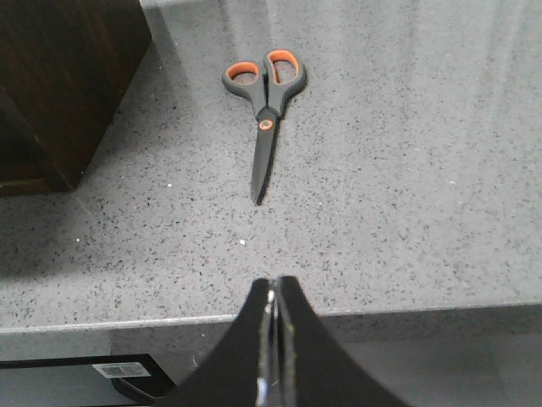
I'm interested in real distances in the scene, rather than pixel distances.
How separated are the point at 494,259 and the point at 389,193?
0.245 feet

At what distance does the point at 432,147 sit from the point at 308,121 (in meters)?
0.10

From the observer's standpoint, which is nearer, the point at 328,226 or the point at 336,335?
the point at 336,335

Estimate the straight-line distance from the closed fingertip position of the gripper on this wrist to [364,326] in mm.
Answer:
136

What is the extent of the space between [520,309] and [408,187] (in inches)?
3.87

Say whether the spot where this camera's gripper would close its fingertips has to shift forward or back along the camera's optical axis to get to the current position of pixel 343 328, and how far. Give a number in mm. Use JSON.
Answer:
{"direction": "forward", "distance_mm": 122}

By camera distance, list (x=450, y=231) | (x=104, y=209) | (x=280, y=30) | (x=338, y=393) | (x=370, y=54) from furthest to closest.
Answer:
(x=280, y=30) > (x=370, y=54) > (x=104, y=209) > (x=450, y=231) > (x=338, y=393)

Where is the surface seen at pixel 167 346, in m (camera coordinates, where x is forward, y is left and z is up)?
(0.259, 0.066, -0.094)

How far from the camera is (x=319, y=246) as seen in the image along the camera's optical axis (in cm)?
26.2

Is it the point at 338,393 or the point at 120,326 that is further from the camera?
the point at 120,326

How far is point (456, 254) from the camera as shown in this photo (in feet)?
0.80

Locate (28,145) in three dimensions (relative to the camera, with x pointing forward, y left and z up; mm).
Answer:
(298, 175, 35)

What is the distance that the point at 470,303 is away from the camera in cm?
22.3

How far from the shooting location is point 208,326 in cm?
24.1

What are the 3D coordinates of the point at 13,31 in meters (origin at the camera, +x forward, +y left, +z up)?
(0.272, 0.170, 0.106)

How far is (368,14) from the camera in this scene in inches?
18.30

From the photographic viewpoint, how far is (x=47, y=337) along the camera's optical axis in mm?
256

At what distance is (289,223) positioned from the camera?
0.28 m

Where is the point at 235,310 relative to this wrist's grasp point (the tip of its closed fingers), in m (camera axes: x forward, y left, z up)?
(0.123, 0.023, -0.035)

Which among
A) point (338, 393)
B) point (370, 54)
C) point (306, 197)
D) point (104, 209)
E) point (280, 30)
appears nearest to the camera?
point (338, 393)

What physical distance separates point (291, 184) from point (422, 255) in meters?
0.10

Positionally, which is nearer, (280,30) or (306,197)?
(306,197)

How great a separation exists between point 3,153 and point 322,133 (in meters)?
0.24

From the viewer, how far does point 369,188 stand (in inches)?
11.37

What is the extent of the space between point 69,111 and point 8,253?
0.377 ft

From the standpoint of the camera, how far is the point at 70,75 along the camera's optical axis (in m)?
0.33

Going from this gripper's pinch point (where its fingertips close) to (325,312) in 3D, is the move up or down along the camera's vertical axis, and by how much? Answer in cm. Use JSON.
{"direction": "down", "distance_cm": 3.4}
